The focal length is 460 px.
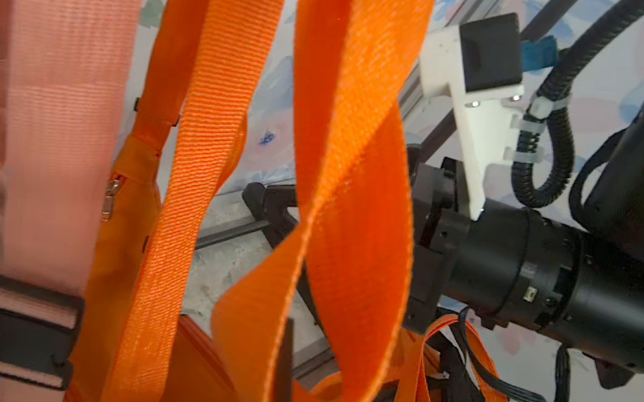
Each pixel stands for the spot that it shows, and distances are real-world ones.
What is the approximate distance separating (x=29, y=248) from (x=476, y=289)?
218 mm

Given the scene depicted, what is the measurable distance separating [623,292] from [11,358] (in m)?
0.299

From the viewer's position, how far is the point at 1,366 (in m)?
0.217

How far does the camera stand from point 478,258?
0.249 m

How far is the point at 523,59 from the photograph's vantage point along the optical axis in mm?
232

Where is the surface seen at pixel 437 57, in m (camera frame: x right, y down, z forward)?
(0.054, -0.066, 0.232)

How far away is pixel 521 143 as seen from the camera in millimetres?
253

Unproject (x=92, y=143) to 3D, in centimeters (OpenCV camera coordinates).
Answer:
(-8.6, -2.0, 15.9)

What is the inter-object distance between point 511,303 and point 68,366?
22.6cm

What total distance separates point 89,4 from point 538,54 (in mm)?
203

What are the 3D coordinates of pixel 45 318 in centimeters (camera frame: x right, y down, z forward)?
(-13.2, 5.3, 20.4)

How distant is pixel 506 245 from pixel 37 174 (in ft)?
0.720

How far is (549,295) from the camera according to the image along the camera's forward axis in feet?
0.810

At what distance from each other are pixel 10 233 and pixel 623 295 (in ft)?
0.925

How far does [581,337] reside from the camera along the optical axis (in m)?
0.252

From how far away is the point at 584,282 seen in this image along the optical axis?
0.245m

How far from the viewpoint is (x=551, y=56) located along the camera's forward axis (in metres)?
0.236

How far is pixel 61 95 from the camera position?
142 millimetres
